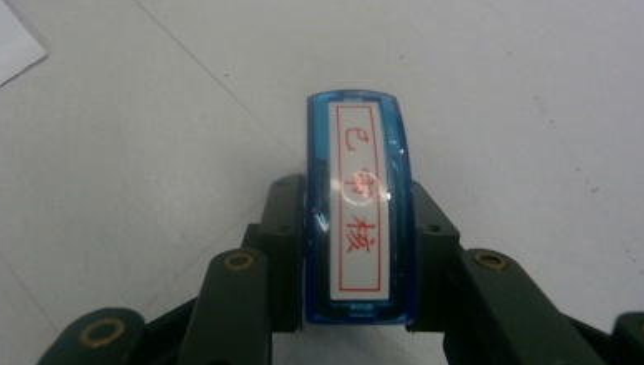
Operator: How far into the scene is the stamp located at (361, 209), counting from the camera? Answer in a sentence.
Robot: That's 78 millimetres.
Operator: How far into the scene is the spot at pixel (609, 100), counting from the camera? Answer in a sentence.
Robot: That's 147 millimetres.
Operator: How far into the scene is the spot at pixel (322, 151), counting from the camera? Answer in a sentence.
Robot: That's 81 millimetres.
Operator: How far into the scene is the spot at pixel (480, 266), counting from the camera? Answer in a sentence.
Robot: That's 70 millimetres.
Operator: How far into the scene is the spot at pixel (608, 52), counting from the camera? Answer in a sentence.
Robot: That's 154 millimetres.
